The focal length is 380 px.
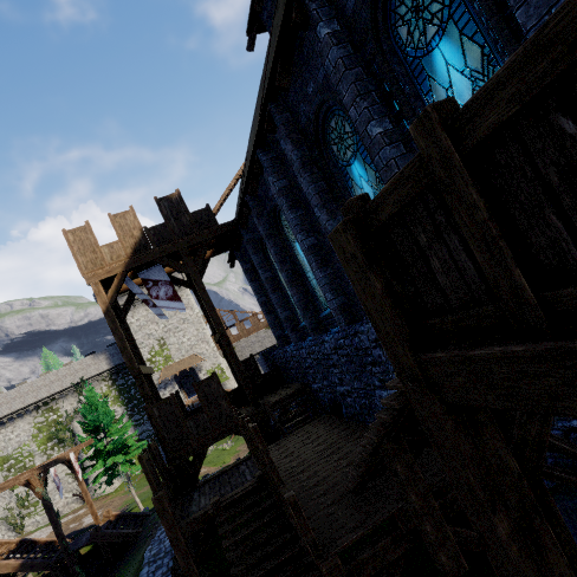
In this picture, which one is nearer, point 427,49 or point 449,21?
point 449,21

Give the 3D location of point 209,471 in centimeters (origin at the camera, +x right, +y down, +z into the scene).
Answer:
(-690, 1614, 3245)

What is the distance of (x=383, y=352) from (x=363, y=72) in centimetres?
576

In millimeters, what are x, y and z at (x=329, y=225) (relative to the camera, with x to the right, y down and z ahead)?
(985, -1498, 9234)

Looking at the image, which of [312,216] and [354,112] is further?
[312,216]

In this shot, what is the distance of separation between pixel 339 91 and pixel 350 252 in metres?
5.32

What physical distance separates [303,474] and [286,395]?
633cm

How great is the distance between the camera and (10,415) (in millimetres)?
44505

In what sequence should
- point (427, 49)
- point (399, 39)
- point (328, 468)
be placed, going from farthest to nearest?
point (328, 468)
point (399, 39)
point (427, 49)

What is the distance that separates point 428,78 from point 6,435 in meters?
56.7

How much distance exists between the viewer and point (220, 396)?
610 inches

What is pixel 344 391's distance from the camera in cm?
1204

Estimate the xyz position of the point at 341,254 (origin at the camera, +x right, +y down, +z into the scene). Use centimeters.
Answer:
(38, -24, 278)

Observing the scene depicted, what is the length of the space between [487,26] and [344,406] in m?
10.4

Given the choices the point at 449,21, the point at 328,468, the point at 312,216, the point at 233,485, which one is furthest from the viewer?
the point at 233,485

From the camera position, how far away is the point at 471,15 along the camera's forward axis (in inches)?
190

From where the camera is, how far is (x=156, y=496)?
1014cm

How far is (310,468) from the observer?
9.78 metres

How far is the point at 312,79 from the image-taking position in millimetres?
8237

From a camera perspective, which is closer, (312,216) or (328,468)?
(328,468)

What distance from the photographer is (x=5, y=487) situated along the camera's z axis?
805 inches

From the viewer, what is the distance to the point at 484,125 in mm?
1551

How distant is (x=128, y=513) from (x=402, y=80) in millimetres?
29730
